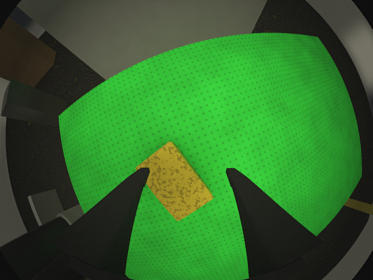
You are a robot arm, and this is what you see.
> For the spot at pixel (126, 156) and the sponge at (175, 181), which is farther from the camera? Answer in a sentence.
Ranking the spot at pixel (126, 156) and the sponge at (175, 181) by depth, the farther comes out as the spot at pixel (126, 156).
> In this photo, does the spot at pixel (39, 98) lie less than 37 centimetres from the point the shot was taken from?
no
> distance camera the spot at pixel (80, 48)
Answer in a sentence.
The estimated depth of the spot at pixel (80, 48) from the camera is 30.1 centimetres.
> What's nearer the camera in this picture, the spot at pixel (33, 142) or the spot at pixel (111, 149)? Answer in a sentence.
Between the spot at pixel (33, 142) and the spot at pixel (111, 149), the one that comes first in depth is the spot at pixel (111, 149).
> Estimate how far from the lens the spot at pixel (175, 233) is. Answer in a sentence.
The camera's distance to the spot at pixel (175, 233) comes out to 19.1 centimetres.
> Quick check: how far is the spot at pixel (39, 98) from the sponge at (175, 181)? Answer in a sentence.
Between the spot at pixel (39, 98) and the sponge at (175, 181), the distance is 142.8 centimetres.
